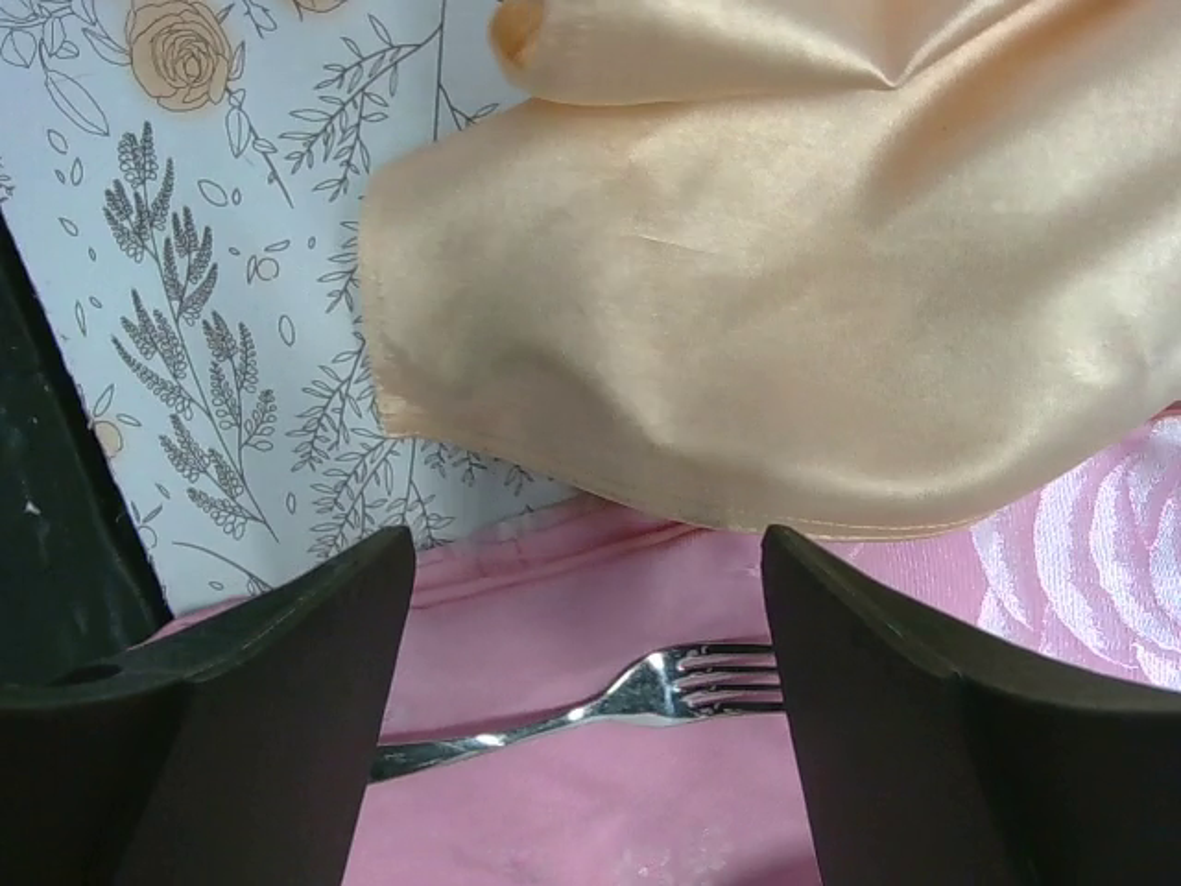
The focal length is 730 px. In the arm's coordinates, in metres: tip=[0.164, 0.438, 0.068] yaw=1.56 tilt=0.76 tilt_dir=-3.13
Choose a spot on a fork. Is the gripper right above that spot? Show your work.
Fork: pixel (698, 682)
Going straight down, the gripper lands at: (589, 508)
Gap right in the image ≈ 0.030 m
Gap up in the image ≈ -0.050 m
Image right, in the arm's axes = (cos(yaw), sin(yaw)) = (cos(1.56), sin(1.56)) = (0.011, 1.000)
Image up, in the arm's axes = (-sin(yaw), cos(yaw)) = (-1.000, 0.011)
Move = gap right × image right + gap up × image up = 0.030 × (0.011, 1.000) + (-0.050) × (-1.000, 0.011) = (0.050, 0.029) m
New position = tip + move = (0.164, 0.438) + (0.050, 0.029) = (0.214, 0.467) m
Length of the move = √(0.050² + 0.029²) = 0.058 m
Lined up (within 0.02 m)? 0.058 ≥ 0.02, so no
